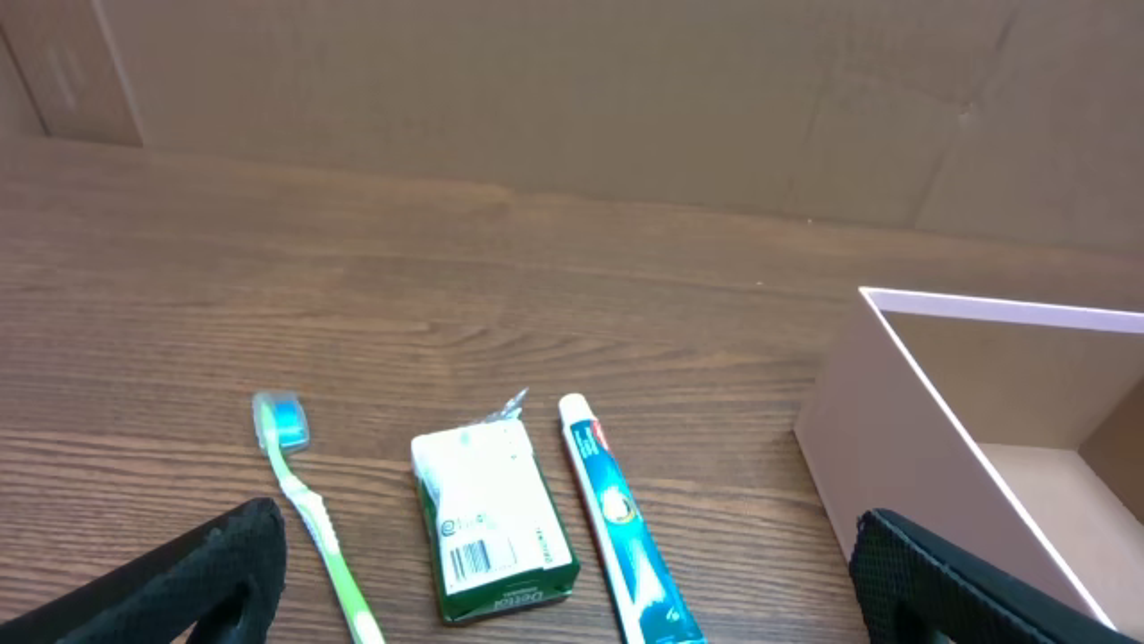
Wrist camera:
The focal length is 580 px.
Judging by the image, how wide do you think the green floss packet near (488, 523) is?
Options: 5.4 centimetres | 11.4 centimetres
5.4 centimetres
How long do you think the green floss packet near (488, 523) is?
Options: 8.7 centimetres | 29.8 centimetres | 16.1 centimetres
8.7 centimetres
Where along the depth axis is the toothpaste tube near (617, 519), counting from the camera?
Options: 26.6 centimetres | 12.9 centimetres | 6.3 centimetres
26.6 centimetres
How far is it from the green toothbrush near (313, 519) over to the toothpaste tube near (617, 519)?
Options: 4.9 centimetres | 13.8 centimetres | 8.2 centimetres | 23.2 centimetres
13.8 centimetres
